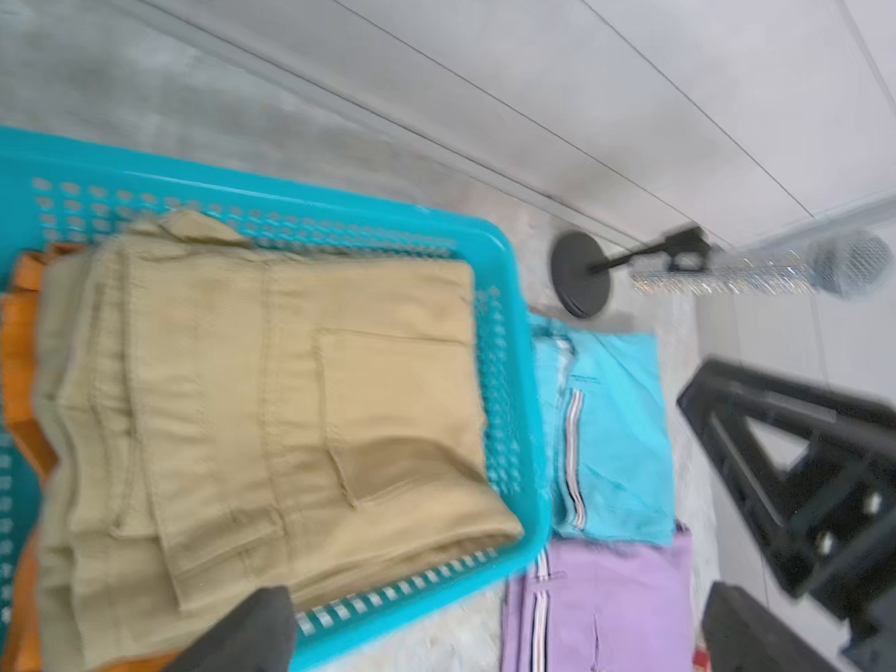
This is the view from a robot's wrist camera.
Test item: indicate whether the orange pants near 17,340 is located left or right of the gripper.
left
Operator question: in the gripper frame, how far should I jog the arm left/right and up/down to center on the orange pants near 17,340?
26.3 cm left / 2.6 cm down
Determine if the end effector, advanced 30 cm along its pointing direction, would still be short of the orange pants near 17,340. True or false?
False
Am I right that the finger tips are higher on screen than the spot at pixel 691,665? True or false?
True
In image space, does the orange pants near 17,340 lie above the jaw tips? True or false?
True
